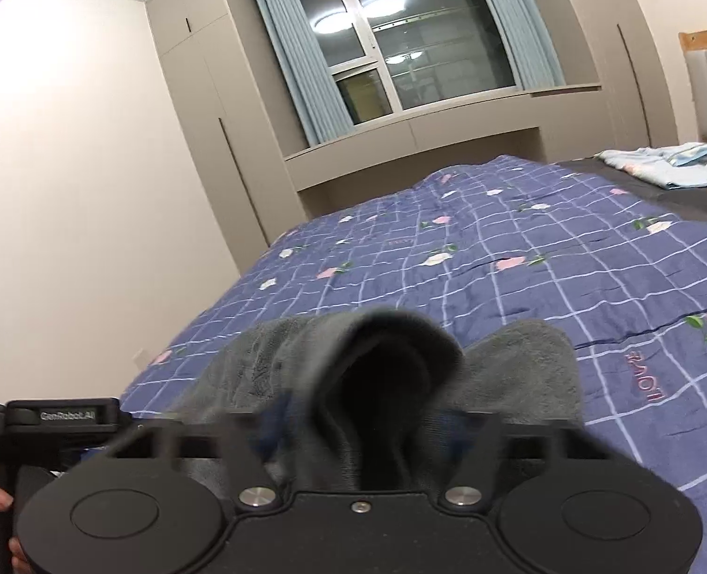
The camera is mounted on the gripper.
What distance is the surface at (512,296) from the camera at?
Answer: 34.3 cm
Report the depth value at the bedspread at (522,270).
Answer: 38.7 cm
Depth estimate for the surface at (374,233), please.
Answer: 84.7 cm
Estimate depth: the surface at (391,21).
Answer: 198.2 cm
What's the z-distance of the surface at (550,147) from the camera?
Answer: 152.1 cm
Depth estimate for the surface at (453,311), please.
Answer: 38.3 cm
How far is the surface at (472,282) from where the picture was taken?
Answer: 41.9 cm
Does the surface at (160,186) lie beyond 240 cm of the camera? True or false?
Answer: false
